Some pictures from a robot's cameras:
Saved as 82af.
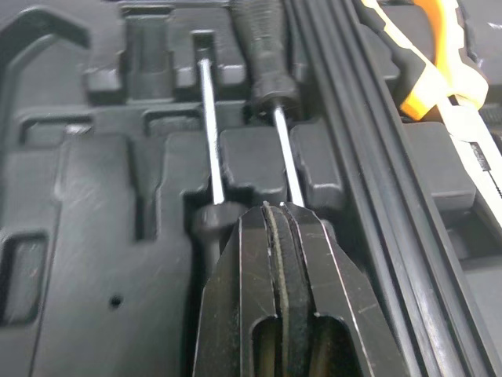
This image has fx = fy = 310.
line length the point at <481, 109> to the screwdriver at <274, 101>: 9.8 cm
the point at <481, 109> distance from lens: 14.1 cm
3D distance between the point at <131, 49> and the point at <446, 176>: 14.3 cm
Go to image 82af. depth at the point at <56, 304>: 9.1 cm
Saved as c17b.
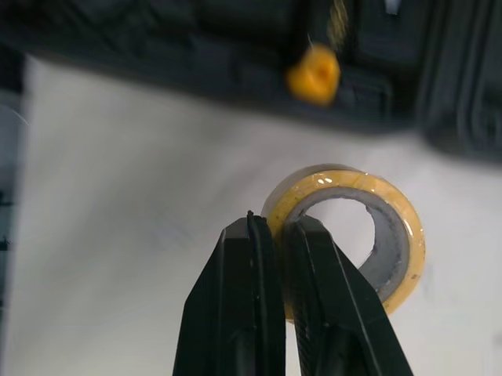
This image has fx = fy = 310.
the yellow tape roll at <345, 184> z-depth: 8.8 cm
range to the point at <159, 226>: 14.9 cm
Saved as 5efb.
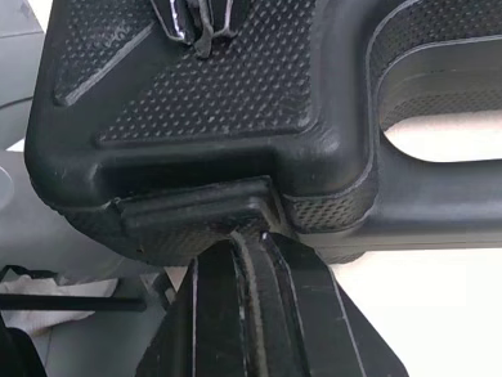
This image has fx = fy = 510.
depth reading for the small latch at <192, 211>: 9.3 cm
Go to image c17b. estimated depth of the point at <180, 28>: 13.7 cm
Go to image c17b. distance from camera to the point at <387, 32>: 13.7 cm
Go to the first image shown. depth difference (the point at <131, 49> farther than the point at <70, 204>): 3.6 cm
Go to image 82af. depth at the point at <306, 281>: 6.4 cm
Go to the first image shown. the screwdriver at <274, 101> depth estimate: 12.8 cm
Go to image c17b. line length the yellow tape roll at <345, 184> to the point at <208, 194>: 7.9 cm
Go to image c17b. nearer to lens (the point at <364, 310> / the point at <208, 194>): the point at <364, 310>
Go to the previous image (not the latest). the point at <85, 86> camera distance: 14.8 cm
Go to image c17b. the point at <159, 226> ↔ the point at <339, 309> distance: 10.8 cm
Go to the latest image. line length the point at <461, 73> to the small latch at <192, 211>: 7.0 cm
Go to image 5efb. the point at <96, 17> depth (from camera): 10.1 cm
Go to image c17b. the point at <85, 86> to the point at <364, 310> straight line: 15.3 cm
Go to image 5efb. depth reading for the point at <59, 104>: 9.6 cm
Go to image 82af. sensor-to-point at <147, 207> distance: 10.9 cm
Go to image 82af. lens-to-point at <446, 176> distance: 11.8 cm
